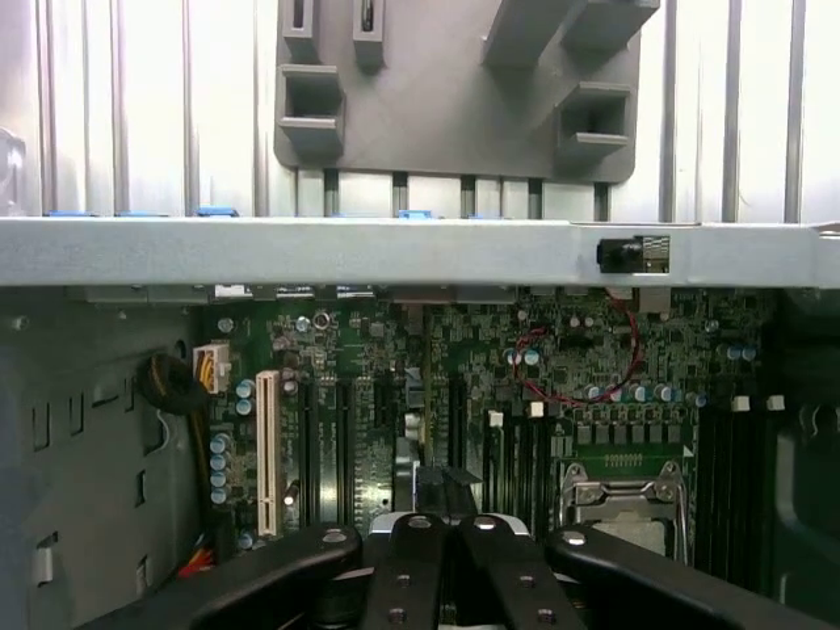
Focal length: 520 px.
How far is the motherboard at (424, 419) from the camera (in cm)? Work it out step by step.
Real span: about 27.2 cm
Edge pixels: (210, 416), (696, 425)
Span in the image = sqrt((696 - 210)^2 + (425 - 416)^2) = 486 px
Distance = focal length * real span / span in the image = 520 * 27.2 / 486 = 29.1 cm
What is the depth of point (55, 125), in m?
0.292
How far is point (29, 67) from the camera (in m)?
0.291
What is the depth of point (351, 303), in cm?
28.2
